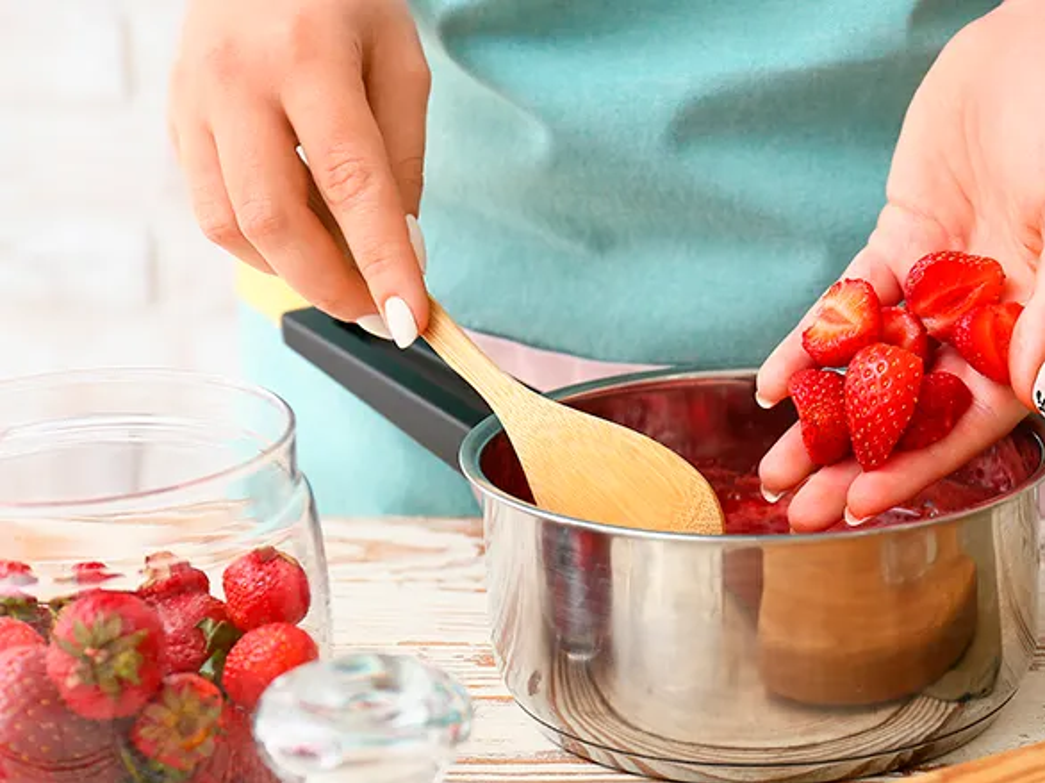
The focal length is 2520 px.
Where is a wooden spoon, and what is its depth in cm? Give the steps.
Pixel: (569, 439)
Opposite edges: (298, 150), (719, 532)
Span in pixels = √((719 - 298)² + (532 - 150)²) = 568 px
True span ≈ 16.4 cm
Depth = focal length · true span / span in pixels = 2520 · 16.4 / 568 = 72.8 cm
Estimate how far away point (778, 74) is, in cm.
86.9
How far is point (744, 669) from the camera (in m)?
0.653
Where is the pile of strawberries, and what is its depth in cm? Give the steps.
Pixel: (899, 359)
Opposite edges: (803, 441), (1001, 273)
Span in pixels = √((1001 - 803)² + (441 - 273)²) = 260 px
True span ≈ 7.5 cm
Depth = focal length · true span / span in pixels = 2520 · 7.5 / 260 = 72.7 cm
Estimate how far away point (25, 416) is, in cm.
68.2
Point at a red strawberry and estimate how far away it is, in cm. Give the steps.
Pixel: (880, 400)
Opposite edges: (867, 468), (890, 345)
Span in pixels = √((890 - 867)² + (468 - 345)²) = 125 px
True span ≈ 3.5 cm
Depth = focal length · true span / span in pixels = 2520 · 3.5 / 125 = 70.6 cm
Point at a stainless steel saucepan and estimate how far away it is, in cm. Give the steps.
Pixel: (732, 600)
Opposite edges: (287, 337), (1020, 680)
Span in pixels = √((1020 - 287)² + (680 - 337)²) = 809 px
True span ≈ 21.4 cm
Depth = focal length · true span / span in pixels = 2520 · 21.4 / 809 = 66.7 cm
